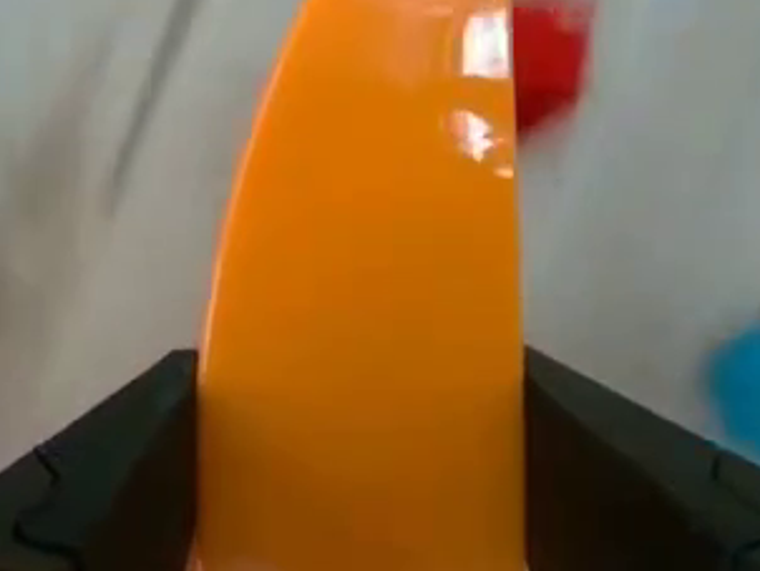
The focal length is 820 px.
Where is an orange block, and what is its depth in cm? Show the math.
Pixel: (376, 280)
Opposite edges: (210, 308), (517, 305)
Apparent size = √((517 - 210)² + (308 - 305)²) = 307 px
Physical size ≈ 3.4 cm
Depth = focal length × physical size / apparent size = 820 × 3.4 / 307 = 9.1 cm
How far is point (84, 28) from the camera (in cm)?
16.3
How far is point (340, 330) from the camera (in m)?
0.090
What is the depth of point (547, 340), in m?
0.166
